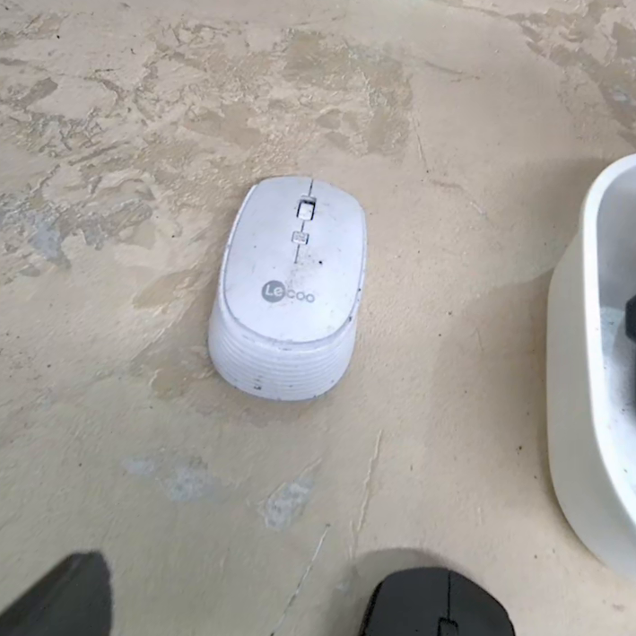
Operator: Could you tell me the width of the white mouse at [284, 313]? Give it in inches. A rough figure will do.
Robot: 2 in
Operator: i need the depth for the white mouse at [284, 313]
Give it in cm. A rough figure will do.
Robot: 22 cm
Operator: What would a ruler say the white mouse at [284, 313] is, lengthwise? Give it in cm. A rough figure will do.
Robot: 9 cm
